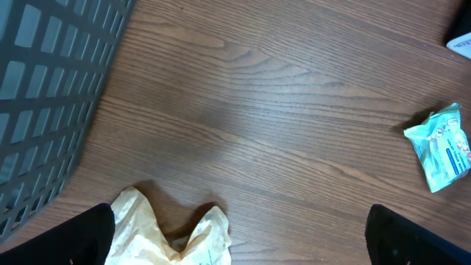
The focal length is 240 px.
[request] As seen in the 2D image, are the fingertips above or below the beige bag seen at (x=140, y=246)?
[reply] Above.
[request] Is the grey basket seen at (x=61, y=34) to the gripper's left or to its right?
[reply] Left.
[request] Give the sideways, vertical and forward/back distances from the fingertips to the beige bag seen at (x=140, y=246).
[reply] Left by 12.7 cm, down by 19.7 cm, forward by 14.3 cm.
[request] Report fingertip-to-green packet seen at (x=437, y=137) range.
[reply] 38.6 cm.
